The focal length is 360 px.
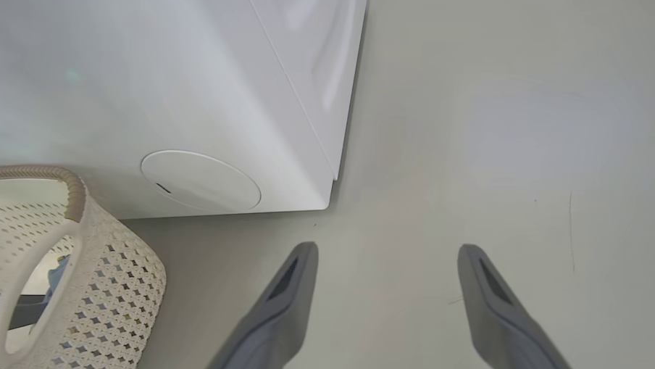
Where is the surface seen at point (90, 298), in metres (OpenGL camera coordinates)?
(-0.190, -0.093, -0.309)

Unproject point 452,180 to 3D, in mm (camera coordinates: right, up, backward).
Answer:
(131, 5, -357)

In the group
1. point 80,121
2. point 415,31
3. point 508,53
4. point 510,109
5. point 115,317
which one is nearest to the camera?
point 80,121

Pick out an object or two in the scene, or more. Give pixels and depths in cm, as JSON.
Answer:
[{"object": "white washing machine", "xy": [131, 44], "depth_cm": 22.3}, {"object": "basket", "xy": [109, 283], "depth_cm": 32.6}]

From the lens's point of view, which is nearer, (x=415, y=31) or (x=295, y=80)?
(x=295, y=80)

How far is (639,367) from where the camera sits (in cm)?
21.8

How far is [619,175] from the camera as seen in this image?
0.976 feet

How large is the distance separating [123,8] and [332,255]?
0.824 ft

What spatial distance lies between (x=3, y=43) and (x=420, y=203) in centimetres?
33.3

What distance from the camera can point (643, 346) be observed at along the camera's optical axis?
0.732 feet

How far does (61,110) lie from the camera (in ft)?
0.938

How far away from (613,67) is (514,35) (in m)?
0.129

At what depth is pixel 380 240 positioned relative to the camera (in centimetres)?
34.6

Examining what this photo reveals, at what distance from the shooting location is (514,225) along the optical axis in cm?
30.7

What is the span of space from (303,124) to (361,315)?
176mm

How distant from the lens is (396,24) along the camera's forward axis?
54.0 cm

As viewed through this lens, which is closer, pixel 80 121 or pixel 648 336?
pixel 648 336

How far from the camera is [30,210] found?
16.47 inches
